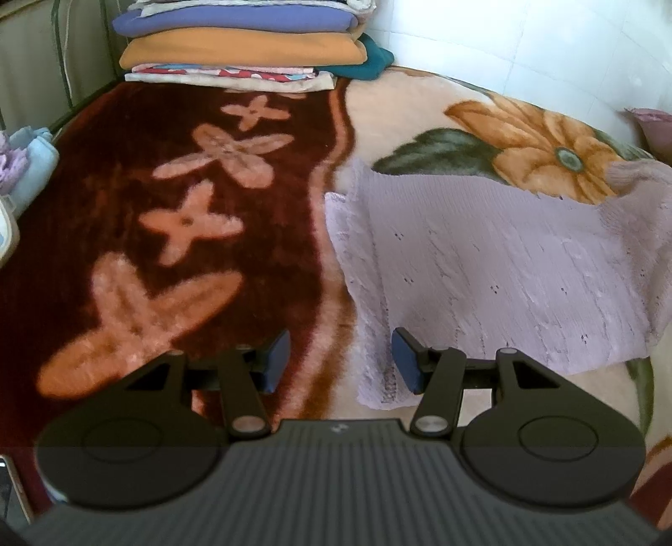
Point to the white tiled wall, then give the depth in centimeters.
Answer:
[504, 38], 54.7 centimeters

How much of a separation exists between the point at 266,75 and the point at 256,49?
51 mm

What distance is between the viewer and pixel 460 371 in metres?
0.08

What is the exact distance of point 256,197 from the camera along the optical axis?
0.955ft

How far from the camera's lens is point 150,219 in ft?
0.84

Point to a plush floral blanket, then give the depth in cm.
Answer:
[176, 219], 26.2 cm

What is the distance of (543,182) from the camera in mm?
412

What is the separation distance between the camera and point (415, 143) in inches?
16.50

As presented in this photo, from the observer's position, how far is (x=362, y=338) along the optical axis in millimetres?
201

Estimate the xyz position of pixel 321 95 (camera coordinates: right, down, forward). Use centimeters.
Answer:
(-3.1, -26.6, 45.9)

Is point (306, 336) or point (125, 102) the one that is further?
point (125, 102)

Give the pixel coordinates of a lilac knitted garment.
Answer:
[496,269]

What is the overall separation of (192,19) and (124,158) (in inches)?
11.69

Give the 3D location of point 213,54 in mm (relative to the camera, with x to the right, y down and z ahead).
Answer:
(-212, -340, 406)

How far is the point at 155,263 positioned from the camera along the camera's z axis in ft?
0.74

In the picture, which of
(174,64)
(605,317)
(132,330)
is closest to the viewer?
(132,330)

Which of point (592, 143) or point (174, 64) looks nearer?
point (174, 64)

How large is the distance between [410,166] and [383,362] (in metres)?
0.27

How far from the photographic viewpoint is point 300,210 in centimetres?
28.4

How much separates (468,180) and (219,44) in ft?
1.45
